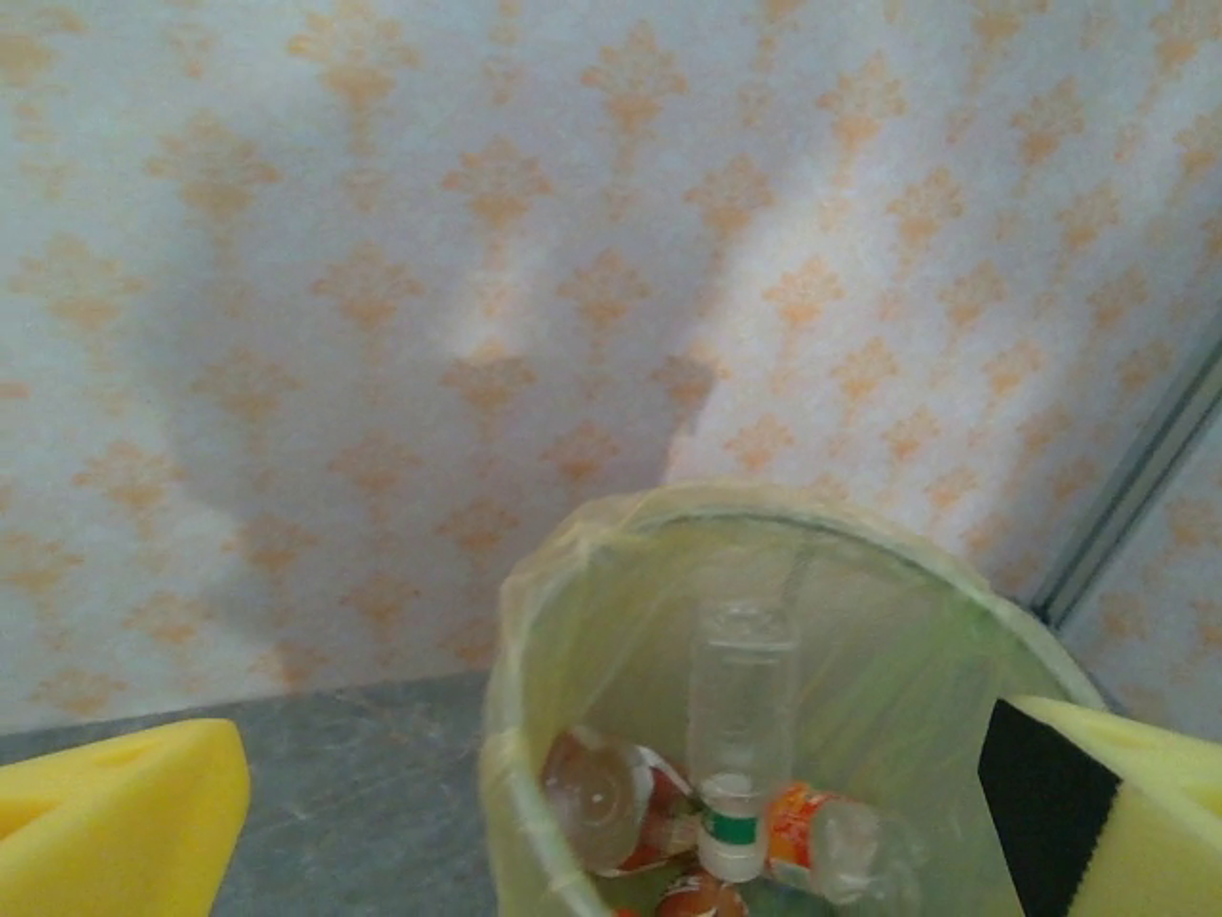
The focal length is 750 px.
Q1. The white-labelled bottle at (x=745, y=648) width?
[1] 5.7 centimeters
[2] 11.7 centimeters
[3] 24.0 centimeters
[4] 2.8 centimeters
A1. 1

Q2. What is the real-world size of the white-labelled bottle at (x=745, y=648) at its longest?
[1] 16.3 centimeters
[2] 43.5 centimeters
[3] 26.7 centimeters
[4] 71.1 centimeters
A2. 1

